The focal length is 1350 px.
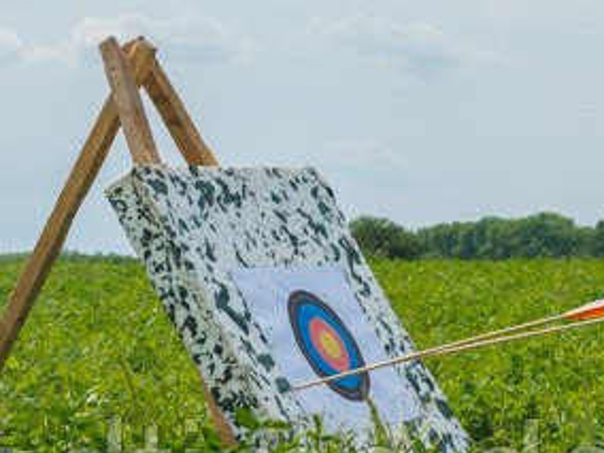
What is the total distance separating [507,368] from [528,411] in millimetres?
1540

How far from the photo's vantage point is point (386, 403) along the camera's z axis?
273 inches

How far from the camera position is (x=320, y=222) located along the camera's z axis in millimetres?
7642

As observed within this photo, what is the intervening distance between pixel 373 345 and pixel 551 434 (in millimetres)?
1232

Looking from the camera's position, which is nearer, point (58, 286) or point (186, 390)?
point (186, 390)

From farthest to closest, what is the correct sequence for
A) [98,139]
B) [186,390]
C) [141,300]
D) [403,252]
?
[403,252]
[141,300]
[186,390]
[98,139]

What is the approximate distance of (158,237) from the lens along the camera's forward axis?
20.4 ft

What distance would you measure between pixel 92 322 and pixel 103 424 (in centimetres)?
799

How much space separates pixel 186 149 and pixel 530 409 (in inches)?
108

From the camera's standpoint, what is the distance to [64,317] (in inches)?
575

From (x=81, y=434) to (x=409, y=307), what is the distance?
9.17 m

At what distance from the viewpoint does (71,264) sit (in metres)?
23.2

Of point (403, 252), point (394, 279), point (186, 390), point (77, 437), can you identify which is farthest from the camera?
point (403, 252)

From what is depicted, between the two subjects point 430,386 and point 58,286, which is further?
point 58,286

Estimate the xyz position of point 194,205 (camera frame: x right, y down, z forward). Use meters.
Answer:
(-0.52, -0.10, 6.58)

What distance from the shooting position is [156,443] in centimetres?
521

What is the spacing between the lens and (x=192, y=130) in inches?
294

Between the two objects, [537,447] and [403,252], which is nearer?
[537,447]

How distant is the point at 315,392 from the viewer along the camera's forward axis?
6.37 m

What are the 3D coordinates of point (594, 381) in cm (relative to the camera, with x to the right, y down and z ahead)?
(208, 110, 953)

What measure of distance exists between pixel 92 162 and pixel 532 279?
12401mm

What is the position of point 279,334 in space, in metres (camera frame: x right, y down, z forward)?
(-0.11, 0.52, 6.48)

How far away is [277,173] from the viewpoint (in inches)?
295
